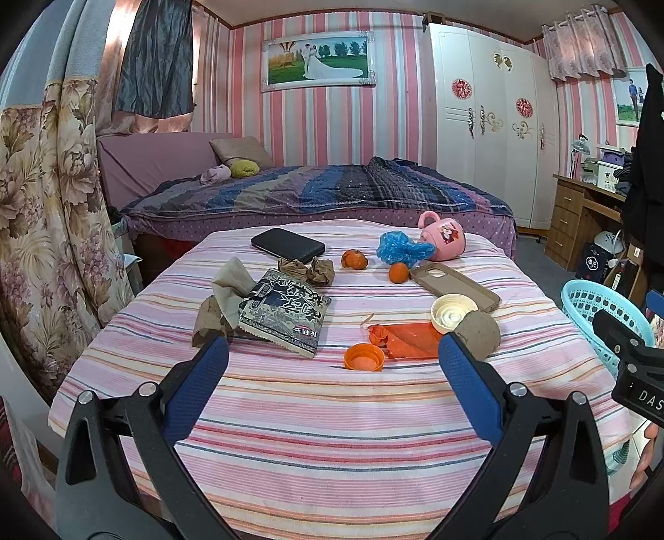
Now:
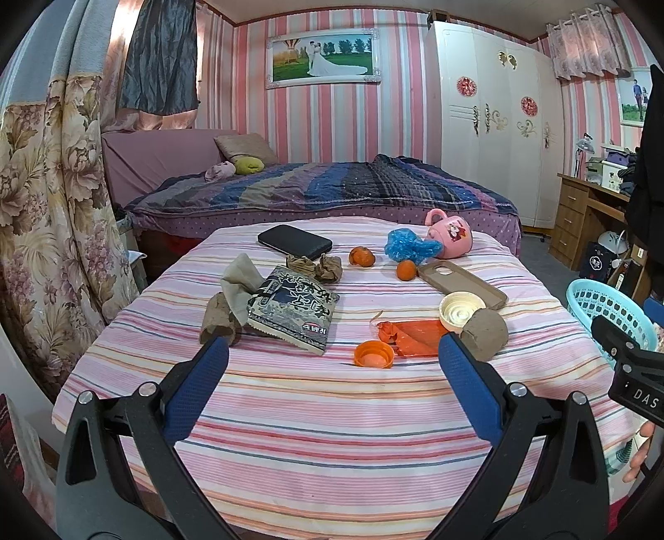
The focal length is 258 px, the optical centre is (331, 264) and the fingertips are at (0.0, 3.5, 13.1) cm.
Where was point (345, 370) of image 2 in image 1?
[337, 373]
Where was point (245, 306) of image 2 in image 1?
[236, 309]
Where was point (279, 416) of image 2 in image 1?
[272, 419]
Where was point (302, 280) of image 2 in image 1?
[293, 283]
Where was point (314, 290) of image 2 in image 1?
[305, 293]
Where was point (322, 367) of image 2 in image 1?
[314, 370]
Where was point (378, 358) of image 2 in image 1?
[369, 361]
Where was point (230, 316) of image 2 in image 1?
[222, 320]
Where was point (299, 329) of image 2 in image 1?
[290, 332]
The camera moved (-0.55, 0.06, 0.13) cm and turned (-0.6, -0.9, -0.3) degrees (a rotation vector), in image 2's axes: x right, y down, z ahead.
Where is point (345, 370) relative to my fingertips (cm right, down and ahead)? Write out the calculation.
Same point in image 1: (337, 373)
Lens distortion: small
Corrected for the turn = (337, 373) rotated by (0.6, 0.9, 0.3) degrees = (340, 370)
Parallax in x = 340 - 345 = -5 px, too small to triangulate
Depth ≈ 23.4 cm
Right of the camera ≈ 1.3 cm
Down from the camera ≈ 10.3 cm
Offset = (right, down, depth) - fingertips = (1.3, 10.3, 23.4) - (0.0, 3.5, 13.1) = (1.3, 6.8, 10.3) cm
Would closing now pinch that exact spot? no
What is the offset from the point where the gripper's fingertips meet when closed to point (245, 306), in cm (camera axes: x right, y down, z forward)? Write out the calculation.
Same point in image 1: (236, 309)
Lens distortion: small
Corrected for the turn = (236, 309) rotated by (0.6, 0.9, 0.3) degrees = (241, 305)
Parallax in x = 241 - 245 = -4 px, too small to triangulate
Depth ≈ 27.0 cm
Right of the camera ≈ -9.5 cm
Down from the camera ≈ 4.6 cm
Offset = (right, down, depth) - fingertips = (-9.5, 4.6, 27.0) - (0.0, 3.5, 13.1) = (-9.5, 1.1, 13.9) cm
Would closing now pinch that exact spot? no
